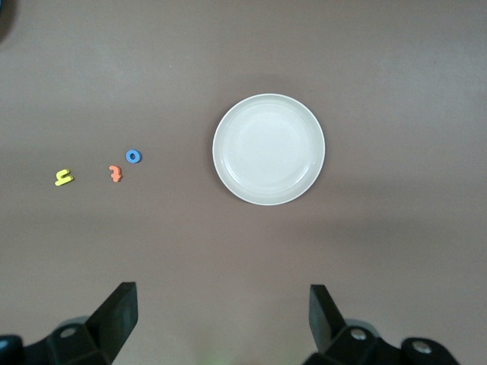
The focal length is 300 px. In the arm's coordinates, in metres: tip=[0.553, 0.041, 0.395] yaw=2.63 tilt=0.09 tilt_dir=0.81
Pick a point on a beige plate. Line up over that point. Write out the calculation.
Beige plate: at (268, 149)
Where the gripper would land: (242, 172)
Offset right in the image ≈ 0.048 m
Offset up in the image ≈ 0.044 m
Image right, in the arm's axes = (cos(yaw), sin(yaw)) = (cos(2.63), sin(2.63)) = (-0.872, 0.490)
Image up, in the arm's axes = (-sin(yaw), cos(yaw)) = (-0.490, -0.872)
Move = offset right * image right + offset up * image up = 0.048 * (-0.872, 0.490) + 0.044 * (-0.490, -0.872) = (-0.063, -0.015) m
Goal = tip + move = (0.553, 0.041) + (-0.063, -0.015) = (0.490, 0.026) m
Length of the move = sqrt((-0.063)^2 + (-0.015)^2) = 0.065 m
Lined up before moving (within 0.02 m)? 0.065 >= 0.02, so no
